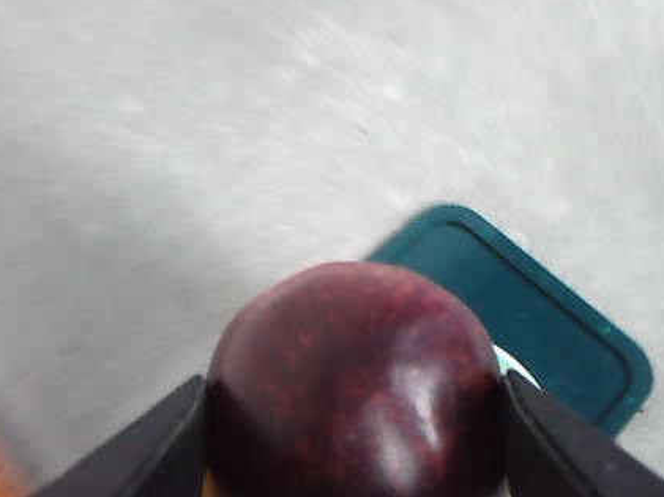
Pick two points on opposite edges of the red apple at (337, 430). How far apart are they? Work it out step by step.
Real span ~ 4.7 cm
Endpoints: (207, 430), (499, 430)
Apparent span = 499 - 207 = 292 px
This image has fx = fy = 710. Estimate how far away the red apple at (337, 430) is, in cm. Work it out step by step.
Distance = focal length * real span / apparent span = 710 * 4.7 / 292 = 11.4 cm
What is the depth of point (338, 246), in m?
0.434
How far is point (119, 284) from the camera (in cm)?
41.3
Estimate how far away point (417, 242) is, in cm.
43.5
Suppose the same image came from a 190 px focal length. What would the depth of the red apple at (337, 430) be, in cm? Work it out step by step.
Distance = focal length * real span / apparent span = 190 * 4.7 / 292 = 3.1 cm
